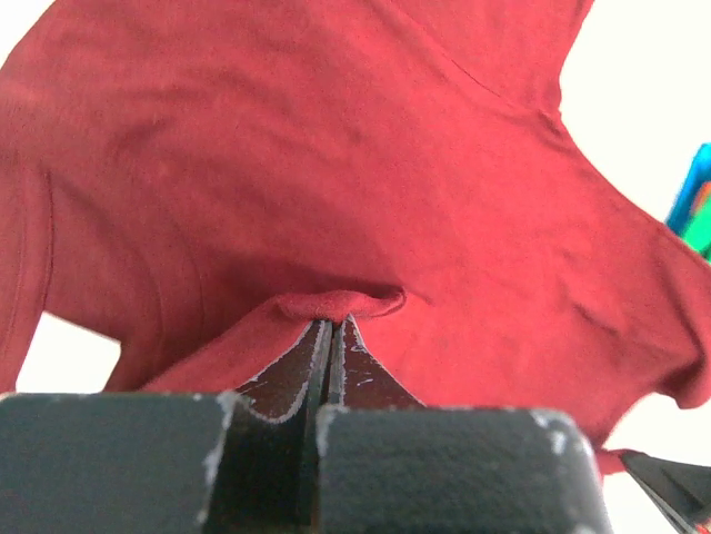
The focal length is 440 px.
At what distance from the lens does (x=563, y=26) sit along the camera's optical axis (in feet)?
0.964

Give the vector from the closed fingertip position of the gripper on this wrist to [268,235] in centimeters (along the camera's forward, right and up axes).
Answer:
(6.6, -3.6, 3.5)

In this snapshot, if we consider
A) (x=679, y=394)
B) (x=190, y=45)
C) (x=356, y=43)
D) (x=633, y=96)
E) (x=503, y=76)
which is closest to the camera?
(x=190, y=45)

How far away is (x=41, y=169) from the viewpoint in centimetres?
16.0

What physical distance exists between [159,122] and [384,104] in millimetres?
116

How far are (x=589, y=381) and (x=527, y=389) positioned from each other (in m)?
0.113

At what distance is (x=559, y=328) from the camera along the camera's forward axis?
39.3 cm

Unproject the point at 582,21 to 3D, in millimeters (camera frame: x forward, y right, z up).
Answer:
(303, 162, 175)

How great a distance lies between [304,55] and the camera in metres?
0.203

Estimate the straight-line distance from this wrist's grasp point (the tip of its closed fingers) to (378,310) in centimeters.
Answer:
10.7

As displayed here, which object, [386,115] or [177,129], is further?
[386,115]

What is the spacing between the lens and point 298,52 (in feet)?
0.660

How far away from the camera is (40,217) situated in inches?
6.46

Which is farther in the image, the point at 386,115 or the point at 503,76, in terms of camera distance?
the point at 503,76

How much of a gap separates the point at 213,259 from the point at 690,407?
51.1 cm

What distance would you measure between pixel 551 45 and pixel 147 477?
13.59 inches

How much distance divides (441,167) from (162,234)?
165mm

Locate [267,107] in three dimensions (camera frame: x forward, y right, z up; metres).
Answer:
(0.200, -0.040, 0.075)

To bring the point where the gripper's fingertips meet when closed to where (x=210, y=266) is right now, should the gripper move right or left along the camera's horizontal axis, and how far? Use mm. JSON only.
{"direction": "left", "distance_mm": 61}

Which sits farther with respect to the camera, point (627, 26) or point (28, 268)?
point (627, 26)

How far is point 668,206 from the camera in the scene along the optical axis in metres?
0.452

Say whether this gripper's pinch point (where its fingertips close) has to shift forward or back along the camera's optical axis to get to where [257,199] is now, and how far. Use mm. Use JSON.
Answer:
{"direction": "forward", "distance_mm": 58}

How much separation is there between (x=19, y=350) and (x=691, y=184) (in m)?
0.576

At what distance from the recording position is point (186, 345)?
0.209 meters

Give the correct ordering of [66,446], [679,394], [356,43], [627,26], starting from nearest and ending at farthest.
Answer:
[66,446] < [356,43] < [627,26] < [679,394]

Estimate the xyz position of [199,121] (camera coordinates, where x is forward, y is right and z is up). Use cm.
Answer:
(18.6, -6.6, 6.4)

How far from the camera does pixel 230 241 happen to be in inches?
8.04
